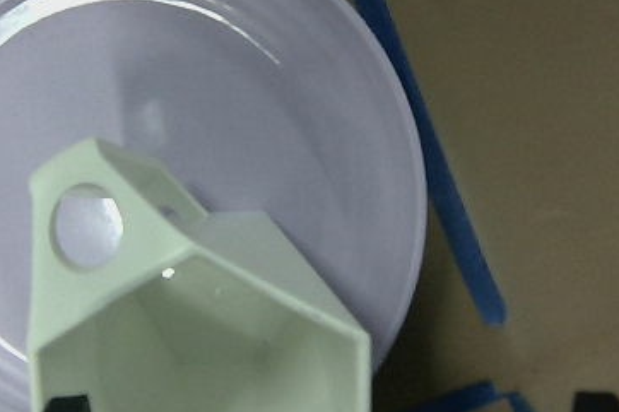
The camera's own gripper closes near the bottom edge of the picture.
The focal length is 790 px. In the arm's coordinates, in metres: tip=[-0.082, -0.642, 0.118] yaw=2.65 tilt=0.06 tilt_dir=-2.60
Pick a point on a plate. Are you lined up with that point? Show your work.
Plate: pixel (154, 29)
Spot straight below the gripper: (307, 279)
Error right in the picture ≈ -0.048 m
Error up in the picture ≈ 0.082 m
Picture right, in the arm's axes = (cos(yaw), sin(yaw)) = (cos(2.65), sin(2.65)) = (-0.882, 0.472)
Picture up, in the arm's axes = (-sin(yaw), cos(yaw)) = (-0.472, -0.882)
Move = error right × picture right + error up × picture up = -0.048 × (-0.882, 0.472) + 0.082 × (-0.472, -0.882) = (0.004, -0.095) m
Goal = tip + move = (-0.082, -0.642) + (0.004, -0.095) = (-0.078, -0.737) m
Distance to move = √(0.004² + (-0.095)²) = 0.095 m
Lined up (within 0.02 m)? 0.095 ≥ 0.02, so no
